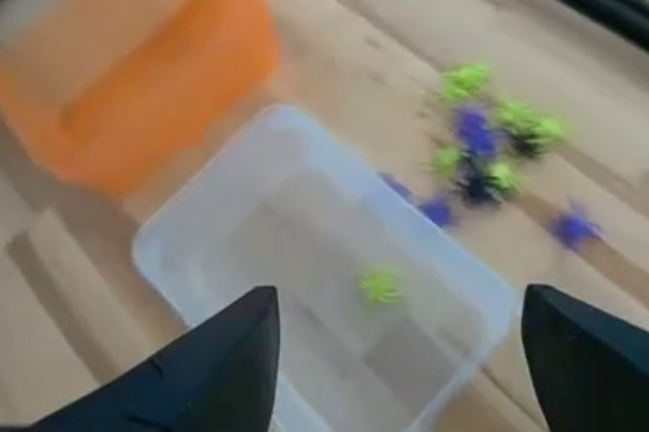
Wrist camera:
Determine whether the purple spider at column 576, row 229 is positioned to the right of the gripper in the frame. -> yes
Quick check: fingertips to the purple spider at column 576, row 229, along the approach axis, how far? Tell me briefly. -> The purple spider at column 576, row 229: 22.0 centimeters.
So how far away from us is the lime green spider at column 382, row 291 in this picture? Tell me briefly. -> About 34.9 centimeters.
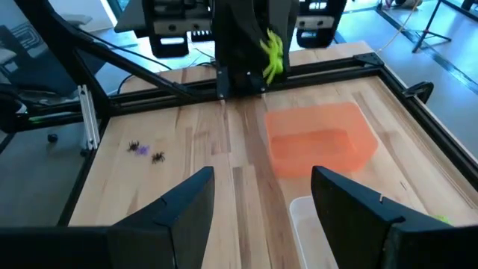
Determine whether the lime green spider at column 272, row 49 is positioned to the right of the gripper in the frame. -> yes
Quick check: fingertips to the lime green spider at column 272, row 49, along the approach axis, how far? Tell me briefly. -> The lime green spider at column 272, row 49: 9.3 centimeters.
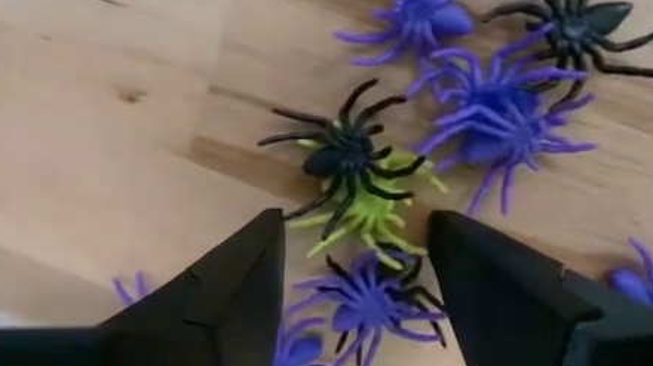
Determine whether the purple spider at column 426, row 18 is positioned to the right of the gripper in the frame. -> yes
